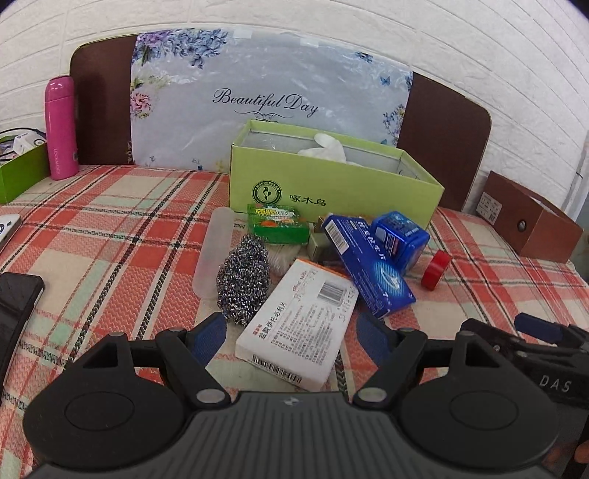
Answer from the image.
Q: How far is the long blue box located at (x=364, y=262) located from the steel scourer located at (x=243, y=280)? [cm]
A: 10.6cm
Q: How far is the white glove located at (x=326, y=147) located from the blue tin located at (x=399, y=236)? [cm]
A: 20.1cm
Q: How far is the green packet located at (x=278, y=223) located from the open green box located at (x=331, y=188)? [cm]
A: 8.5cm
